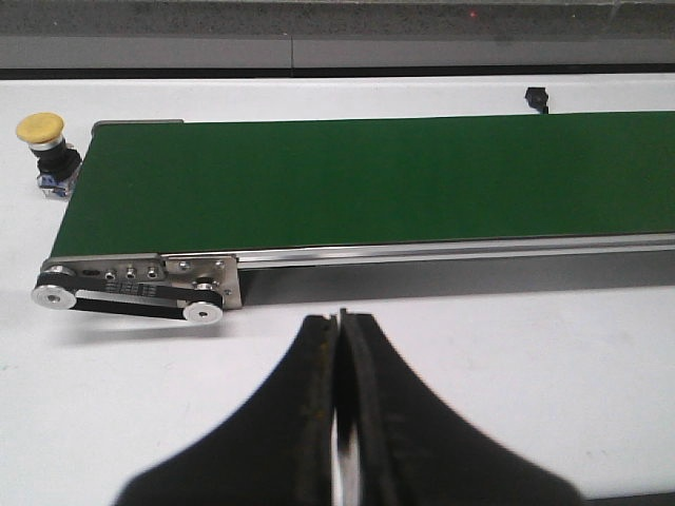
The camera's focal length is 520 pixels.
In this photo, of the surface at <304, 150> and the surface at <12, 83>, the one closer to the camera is the surface at <304, 150>.
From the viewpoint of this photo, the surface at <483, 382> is 388 mm away.
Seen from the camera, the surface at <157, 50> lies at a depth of 608 mm.
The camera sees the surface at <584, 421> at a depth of 370 mm.
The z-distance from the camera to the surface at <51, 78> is 622 mm.
